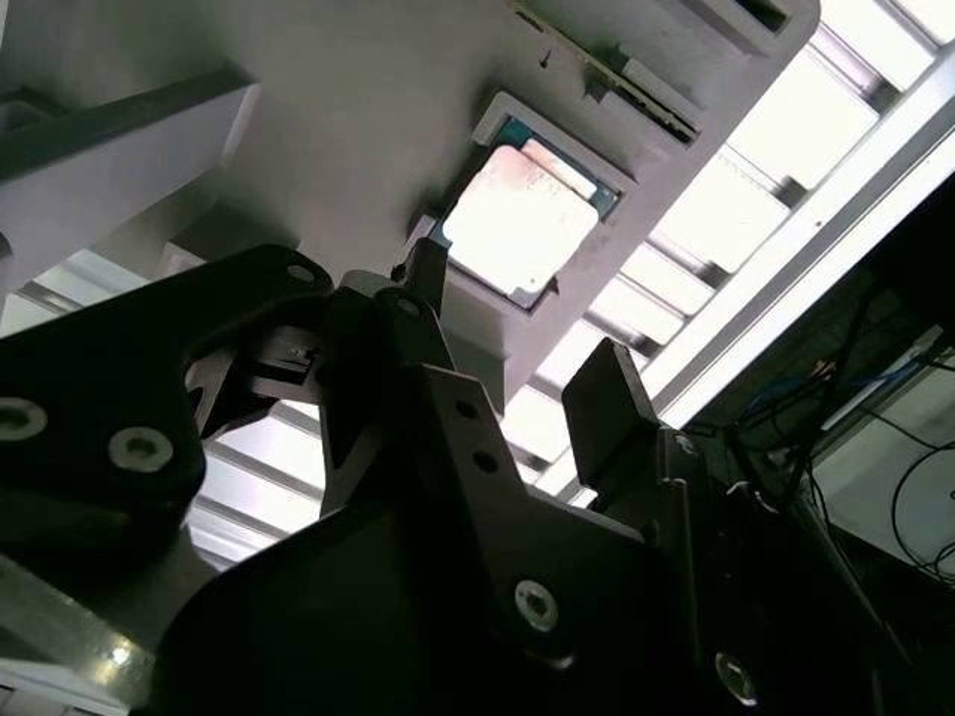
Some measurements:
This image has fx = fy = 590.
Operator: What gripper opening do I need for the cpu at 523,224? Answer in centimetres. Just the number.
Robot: 4.3
